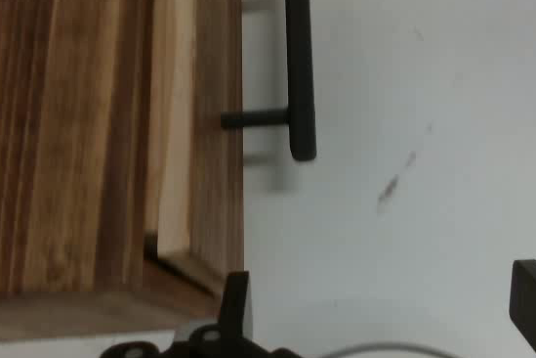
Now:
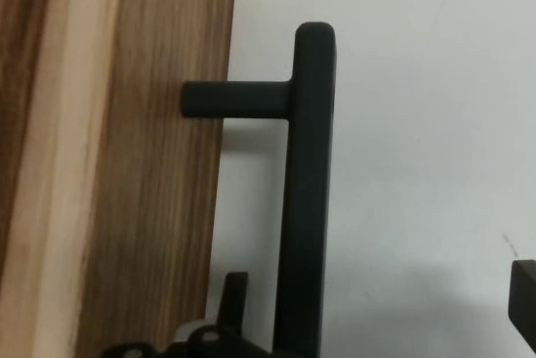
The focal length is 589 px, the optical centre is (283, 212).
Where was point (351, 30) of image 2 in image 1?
out of view
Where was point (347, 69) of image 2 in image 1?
out of view
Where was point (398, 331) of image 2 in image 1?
[355, 90]
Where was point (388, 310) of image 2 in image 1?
[348, 80]
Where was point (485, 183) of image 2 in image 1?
[397, 9]
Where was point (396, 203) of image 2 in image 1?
[348, 27]
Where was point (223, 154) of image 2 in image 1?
[243, 15]
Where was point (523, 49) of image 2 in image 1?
out of view
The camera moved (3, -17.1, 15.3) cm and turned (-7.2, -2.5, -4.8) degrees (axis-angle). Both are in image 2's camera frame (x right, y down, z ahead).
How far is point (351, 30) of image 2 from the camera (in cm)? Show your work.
In image 1: out of view, so can't triangulate
Depth ≈ 26.0 cm
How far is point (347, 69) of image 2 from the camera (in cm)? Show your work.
In image 1: out of view, so can't triangulate
Depth ≈ 25.6 cm
